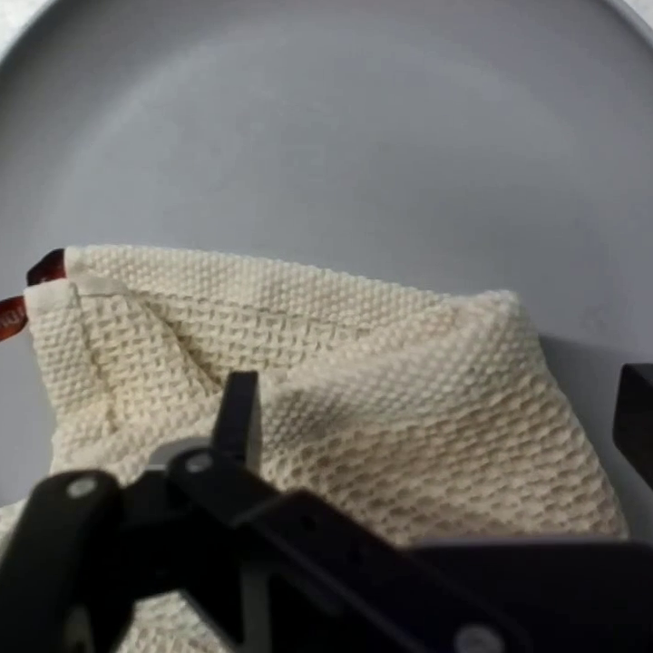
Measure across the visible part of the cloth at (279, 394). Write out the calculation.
Physical span ≈ 15.9 cm
Endpoints: (38, 362), (584, 436)
Span in the image = √((584 − 38)² + (436 − 362)²) = 551 px
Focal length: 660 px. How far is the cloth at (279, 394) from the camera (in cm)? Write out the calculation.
Depth = focal length × physical span / span in the image = 660 × 15.9 / 551 = 19.0 cm
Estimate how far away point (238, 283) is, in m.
0.202
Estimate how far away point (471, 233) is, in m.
0.210
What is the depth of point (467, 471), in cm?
17.9
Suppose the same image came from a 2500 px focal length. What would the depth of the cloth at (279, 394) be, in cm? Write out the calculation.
Depth = focal length × physical span / span in the image = 2500 × 15.9 / 551 = 72.1 cm
